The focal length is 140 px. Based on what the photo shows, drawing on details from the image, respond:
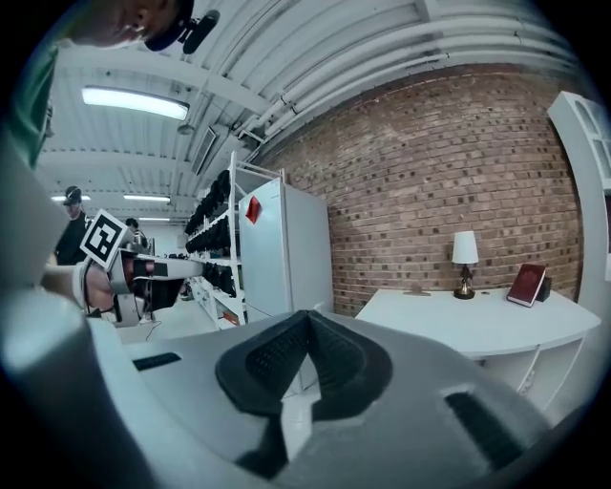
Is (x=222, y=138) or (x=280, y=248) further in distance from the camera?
(x=222, y=138)

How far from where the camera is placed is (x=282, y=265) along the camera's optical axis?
77.5cm

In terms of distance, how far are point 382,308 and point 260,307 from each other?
0.787 m

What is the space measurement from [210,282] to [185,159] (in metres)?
2.542

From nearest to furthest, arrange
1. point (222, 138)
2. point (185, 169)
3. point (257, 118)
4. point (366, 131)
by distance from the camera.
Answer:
point (366, 131), point (257, 118), point (222, 138), point (185, 169)

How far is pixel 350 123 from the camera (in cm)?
110.3

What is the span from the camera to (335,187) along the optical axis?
123.6cm

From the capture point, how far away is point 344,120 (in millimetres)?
1142

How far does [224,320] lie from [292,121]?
100.93 inches

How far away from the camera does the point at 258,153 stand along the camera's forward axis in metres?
2.043

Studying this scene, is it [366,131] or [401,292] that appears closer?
[401,292]

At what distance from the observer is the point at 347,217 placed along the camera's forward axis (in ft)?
3.860

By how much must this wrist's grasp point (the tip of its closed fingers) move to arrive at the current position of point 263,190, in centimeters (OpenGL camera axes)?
(-26.7, 35.9, -76.2)

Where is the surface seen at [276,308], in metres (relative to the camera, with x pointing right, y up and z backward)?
(-0.187, -0.423, -0.818)

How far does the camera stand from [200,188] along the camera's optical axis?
10.721ft

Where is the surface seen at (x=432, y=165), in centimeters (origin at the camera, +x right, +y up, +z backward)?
(86.3, 50.1, -73.6)

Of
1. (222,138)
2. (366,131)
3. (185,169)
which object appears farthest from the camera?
(185,169)

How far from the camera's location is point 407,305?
0.677m

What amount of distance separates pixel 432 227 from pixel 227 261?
1581mm

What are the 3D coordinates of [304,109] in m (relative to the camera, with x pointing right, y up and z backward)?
(-0.031, 1.323, -1.180)

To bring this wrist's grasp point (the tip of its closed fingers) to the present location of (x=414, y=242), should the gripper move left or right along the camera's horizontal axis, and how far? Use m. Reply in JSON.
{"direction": "right", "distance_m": 0.742}

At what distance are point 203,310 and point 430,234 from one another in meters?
3.416

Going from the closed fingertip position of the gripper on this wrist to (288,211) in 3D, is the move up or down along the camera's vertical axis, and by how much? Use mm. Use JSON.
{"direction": "up", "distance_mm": 214}

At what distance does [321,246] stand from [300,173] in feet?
2.952

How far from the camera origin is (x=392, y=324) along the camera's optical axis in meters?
0.539

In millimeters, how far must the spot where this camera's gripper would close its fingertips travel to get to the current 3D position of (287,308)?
749

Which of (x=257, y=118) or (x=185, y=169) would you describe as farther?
(x=185, y=169)
